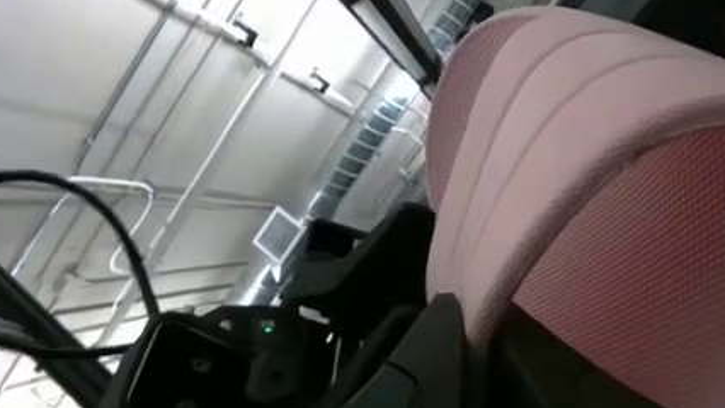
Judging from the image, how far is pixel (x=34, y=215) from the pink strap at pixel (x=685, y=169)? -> 293 cm.
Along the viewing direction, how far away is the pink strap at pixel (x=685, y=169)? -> 12 cm.
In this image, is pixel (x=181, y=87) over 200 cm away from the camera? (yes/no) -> Yes.
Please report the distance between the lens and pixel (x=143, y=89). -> 270 cm.
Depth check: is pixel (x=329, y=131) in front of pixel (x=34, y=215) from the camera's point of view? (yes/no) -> No.
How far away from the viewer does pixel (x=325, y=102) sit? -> 392 cm.
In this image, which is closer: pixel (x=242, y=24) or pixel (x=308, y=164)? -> Pixel (x=242, y=24).
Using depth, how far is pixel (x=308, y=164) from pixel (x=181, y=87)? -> 152 cm.
